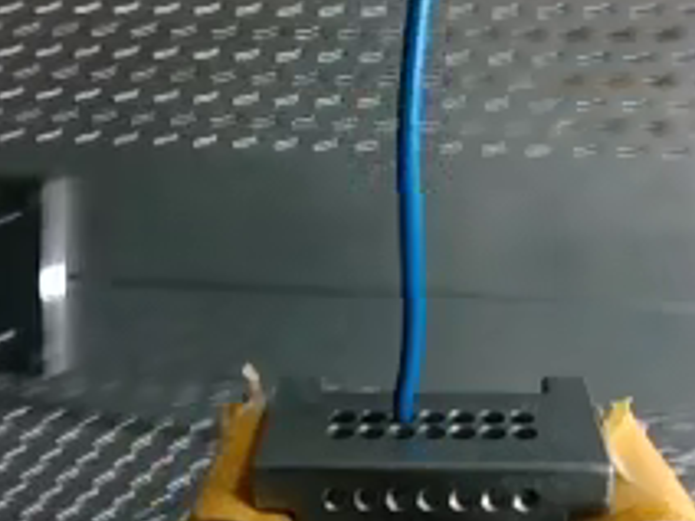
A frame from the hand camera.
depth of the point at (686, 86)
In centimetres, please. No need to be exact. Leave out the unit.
43
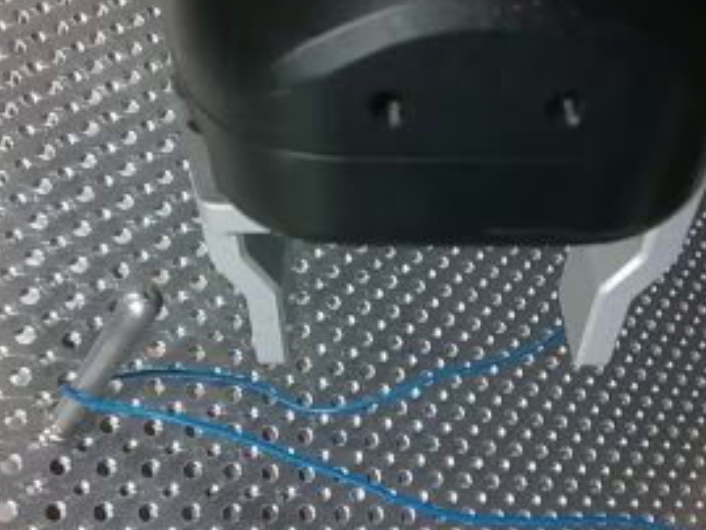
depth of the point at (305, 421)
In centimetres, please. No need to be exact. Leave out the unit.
42
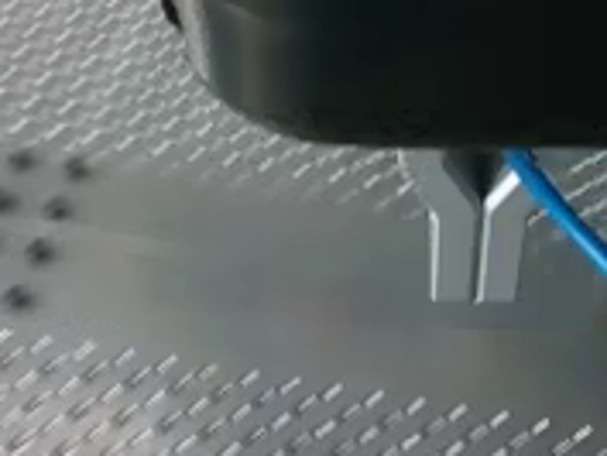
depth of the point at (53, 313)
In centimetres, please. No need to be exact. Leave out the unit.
52
